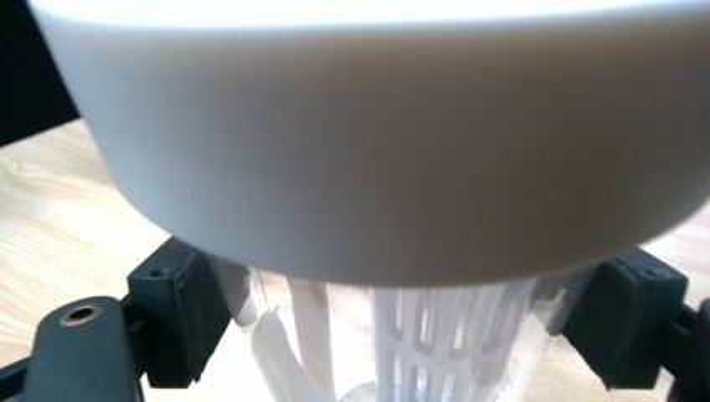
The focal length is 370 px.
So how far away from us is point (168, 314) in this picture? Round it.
About 7 centimeters.
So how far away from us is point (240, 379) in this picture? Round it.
About 19 centimeters.
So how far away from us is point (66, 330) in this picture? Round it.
About 6 centimeters.
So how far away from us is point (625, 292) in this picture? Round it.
About 7 centimeters.
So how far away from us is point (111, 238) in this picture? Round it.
About 29 centimeters.
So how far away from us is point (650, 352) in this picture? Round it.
About 7 centimeters.
